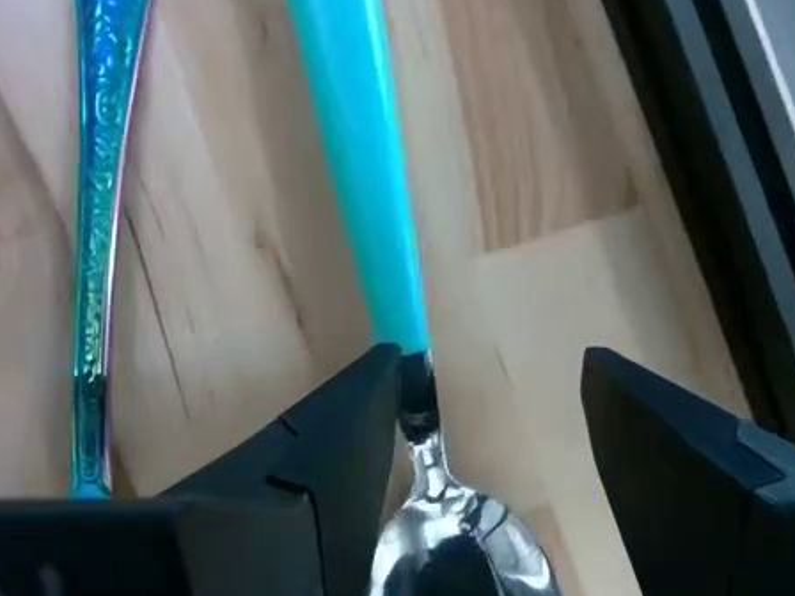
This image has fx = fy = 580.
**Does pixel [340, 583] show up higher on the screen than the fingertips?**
no

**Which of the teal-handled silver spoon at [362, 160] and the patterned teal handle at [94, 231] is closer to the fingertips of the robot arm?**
the teal-handled silver spoon

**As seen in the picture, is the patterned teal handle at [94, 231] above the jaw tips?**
yes

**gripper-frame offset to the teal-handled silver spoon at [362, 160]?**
left by 26 mm, up by 39 mm, forward by 13 mm

